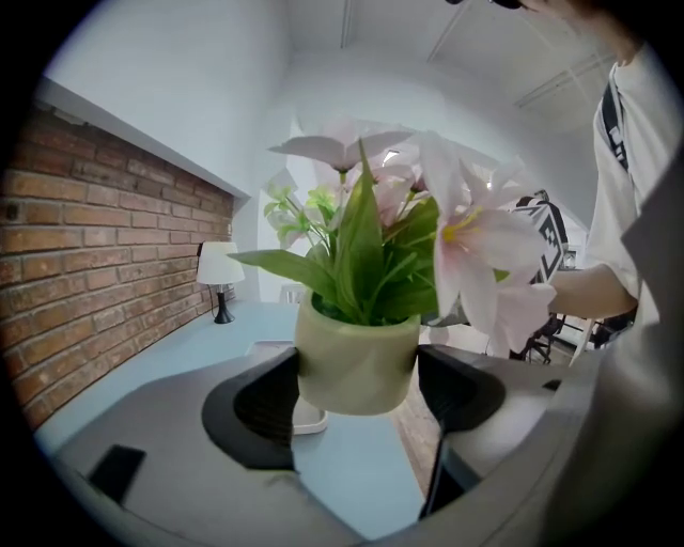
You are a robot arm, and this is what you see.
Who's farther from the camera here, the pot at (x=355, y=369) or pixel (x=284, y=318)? pixel (x=284, y=318)
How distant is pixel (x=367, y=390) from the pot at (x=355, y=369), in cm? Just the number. 2.0
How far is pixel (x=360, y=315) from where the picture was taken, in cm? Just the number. 9.8
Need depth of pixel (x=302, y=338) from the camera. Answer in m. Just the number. 0.096
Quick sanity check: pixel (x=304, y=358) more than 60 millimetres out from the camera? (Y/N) Y
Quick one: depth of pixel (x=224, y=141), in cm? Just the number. 50.5
